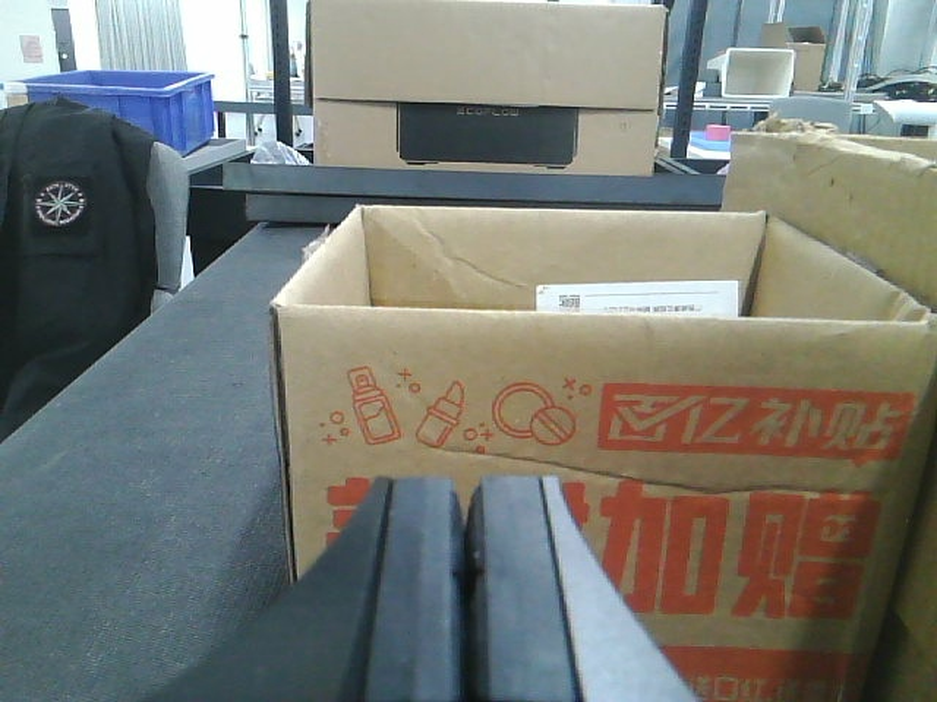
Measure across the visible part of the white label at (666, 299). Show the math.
Real size: about 10.1 cm
Edges: (536, 299), (740, 299)
Apparent size = 740 - 536 = 204 px
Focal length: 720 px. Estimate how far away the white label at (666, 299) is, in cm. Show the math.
Depth = focal length * real size / apparent size = 720 * 10.1 / 204 = 35.6 cm
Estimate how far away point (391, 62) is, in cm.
96.6
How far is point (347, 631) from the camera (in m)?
0.070
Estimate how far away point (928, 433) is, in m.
0.215
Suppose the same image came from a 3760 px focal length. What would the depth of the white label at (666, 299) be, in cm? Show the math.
Depth = focal length * real size / apparent size = 3760 * 10.1 / 204 = 186.2 cm
